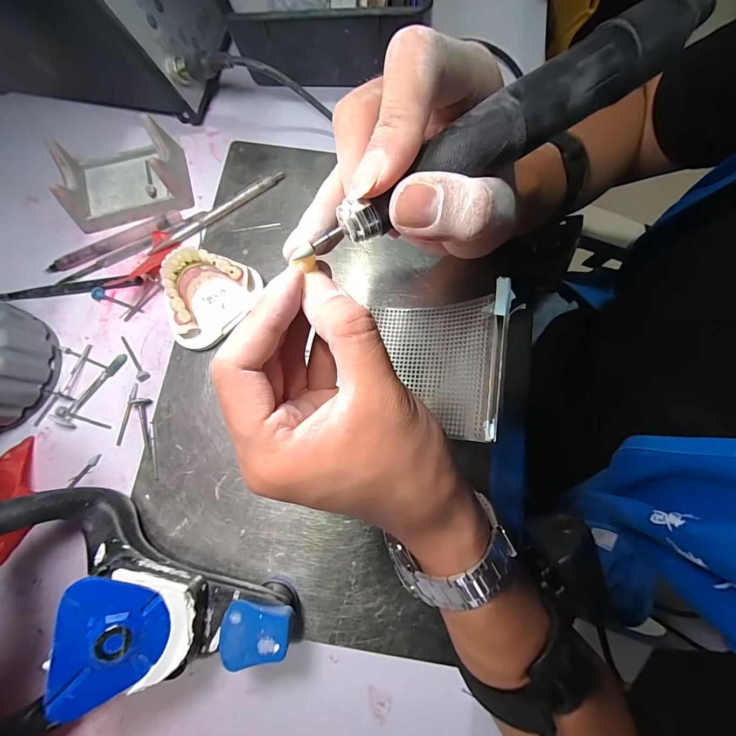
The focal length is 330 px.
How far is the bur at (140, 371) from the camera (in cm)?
26.9
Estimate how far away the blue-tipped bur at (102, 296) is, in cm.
27.8
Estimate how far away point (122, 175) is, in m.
0.266
